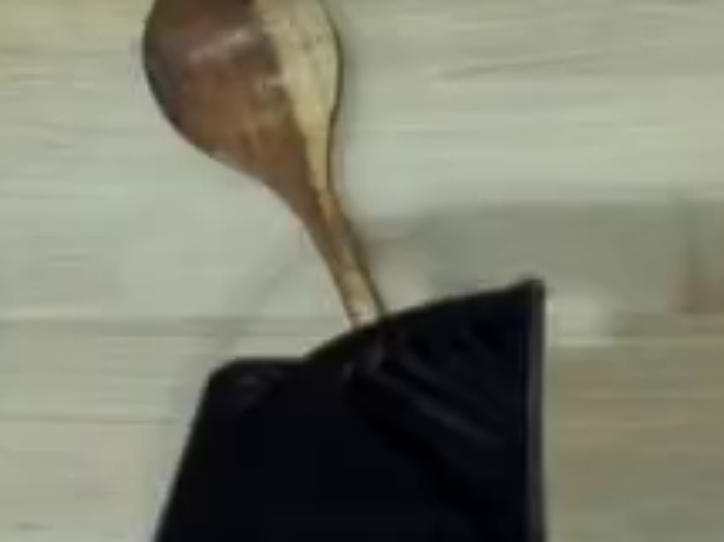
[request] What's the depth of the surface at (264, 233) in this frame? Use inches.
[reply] approx. 18.6in
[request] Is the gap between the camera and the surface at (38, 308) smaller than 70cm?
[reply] yes
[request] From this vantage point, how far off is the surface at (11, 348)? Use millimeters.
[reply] approx. 485mm
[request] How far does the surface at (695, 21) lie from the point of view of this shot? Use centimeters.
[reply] approx. 45.3cm
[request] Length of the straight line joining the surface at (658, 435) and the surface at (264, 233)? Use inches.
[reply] approx. 6.5in
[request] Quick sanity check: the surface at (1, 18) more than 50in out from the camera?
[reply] no
